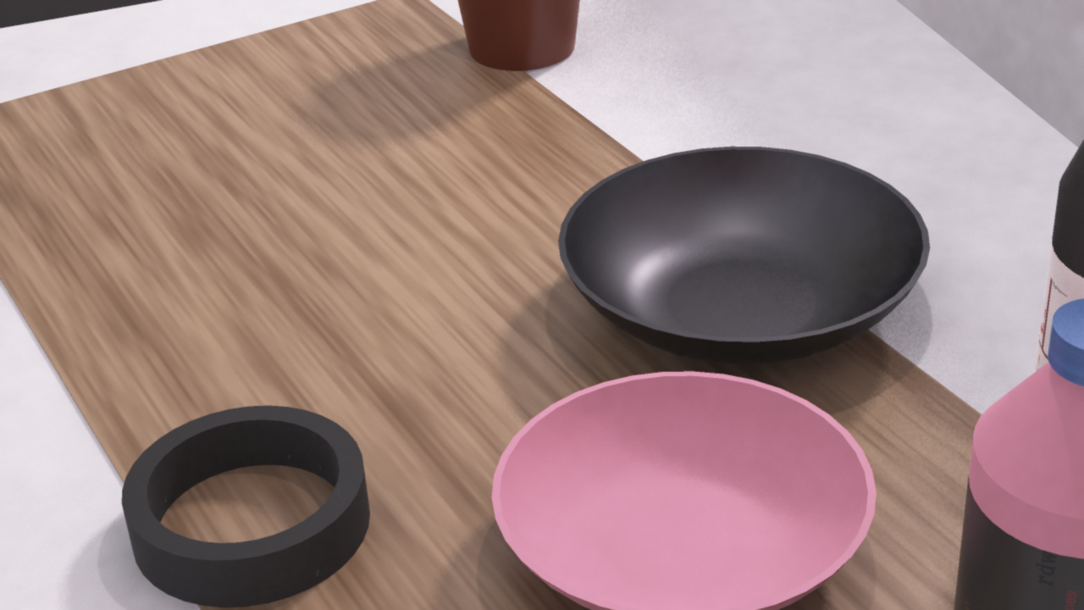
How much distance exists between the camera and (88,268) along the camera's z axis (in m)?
0.883

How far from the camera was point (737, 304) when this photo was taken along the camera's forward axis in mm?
822

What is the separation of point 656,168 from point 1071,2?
39.6 centimetres

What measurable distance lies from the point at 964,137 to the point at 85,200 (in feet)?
1.540

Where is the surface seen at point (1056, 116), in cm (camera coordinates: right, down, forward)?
(33.8, -12.4, 116.6)

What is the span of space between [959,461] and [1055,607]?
0.175 m

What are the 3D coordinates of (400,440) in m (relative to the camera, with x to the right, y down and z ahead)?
(-0.060, 0.058, 0.757)

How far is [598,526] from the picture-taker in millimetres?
698

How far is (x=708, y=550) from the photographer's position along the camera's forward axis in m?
0.684

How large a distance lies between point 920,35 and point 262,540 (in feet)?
1.864

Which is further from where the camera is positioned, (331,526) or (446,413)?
(446,413)

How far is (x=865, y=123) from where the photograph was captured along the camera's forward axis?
3.188 feet

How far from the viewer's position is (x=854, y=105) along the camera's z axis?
989 mm

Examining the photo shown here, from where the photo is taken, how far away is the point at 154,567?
0.680 metres

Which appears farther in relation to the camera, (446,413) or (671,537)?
(446,413)

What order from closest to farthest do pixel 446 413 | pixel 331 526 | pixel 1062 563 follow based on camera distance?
1. pixel 1062 563
2. pixel 331 526
3. pixel 446 413

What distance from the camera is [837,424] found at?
0.700 metres

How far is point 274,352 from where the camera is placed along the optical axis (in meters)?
0.816

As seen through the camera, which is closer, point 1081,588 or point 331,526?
point 1081,588

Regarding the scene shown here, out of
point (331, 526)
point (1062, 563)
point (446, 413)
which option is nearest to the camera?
point (1062, 563)

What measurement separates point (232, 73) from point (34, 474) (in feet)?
1.222

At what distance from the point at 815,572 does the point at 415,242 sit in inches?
12.38

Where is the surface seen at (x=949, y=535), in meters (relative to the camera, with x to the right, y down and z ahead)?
(0.158, 0.090, 0.690)
